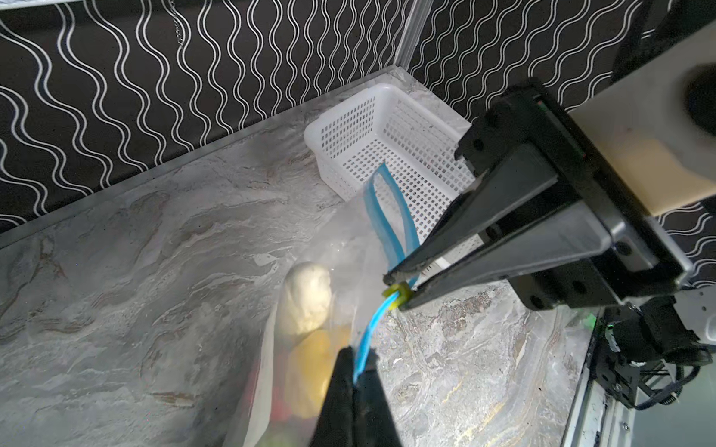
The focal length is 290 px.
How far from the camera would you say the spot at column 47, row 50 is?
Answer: I'd say 316mm.
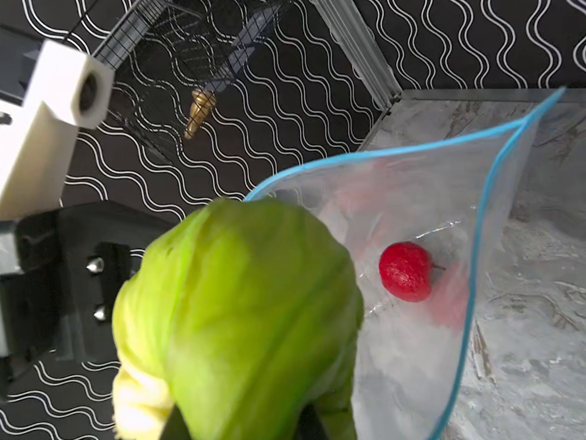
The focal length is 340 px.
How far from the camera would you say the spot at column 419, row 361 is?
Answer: I'd say 386mm.
